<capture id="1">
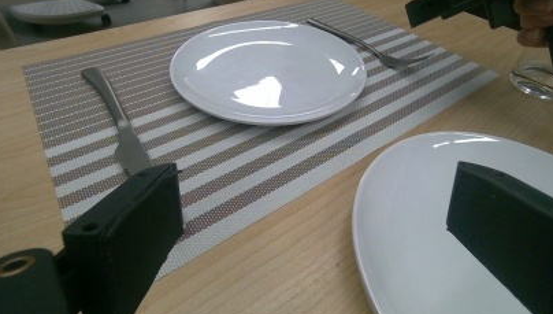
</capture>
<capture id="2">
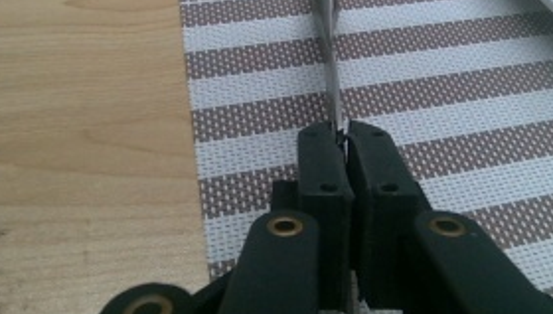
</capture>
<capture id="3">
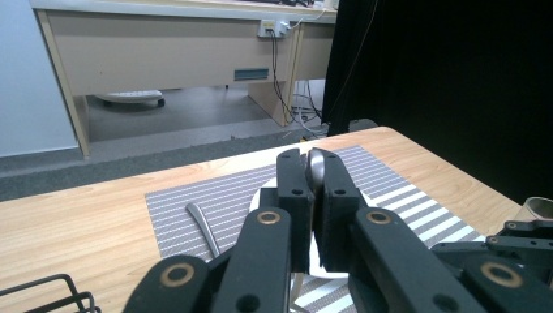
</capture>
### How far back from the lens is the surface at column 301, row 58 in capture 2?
5 inches

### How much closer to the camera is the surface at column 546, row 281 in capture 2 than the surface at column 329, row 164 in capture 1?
5 inches

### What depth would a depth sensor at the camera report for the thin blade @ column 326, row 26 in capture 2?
6 inches

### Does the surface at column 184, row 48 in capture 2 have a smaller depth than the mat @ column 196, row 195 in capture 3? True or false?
True

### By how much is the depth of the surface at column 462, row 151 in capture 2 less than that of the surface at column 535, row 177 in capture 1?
4 inches

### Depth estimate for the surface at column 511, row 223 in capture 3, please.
9 inches

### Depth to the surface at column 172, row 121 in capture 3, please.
69 inches

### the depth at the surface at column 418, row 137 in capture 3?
56 inches

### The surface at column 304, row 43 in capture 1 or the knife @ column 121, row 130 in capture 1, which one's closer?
The knife @ column 121, row 130 in capture 1

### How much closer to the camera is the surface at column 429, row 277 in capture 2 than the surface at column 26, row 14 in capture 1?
56 inches

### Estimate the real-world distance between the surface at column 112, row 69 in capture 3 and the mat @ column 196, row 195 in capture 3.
44 inches

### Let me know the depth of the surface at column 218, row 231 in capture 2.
4 inches

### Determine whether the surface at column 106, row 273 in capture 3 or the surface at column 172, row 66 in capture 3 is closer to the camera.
The surface at column 106, row 273 in capture 3

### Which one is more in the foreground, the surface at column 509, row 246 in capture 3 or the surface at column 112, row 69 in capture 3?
The surface at column 509, row 246 in capture 3

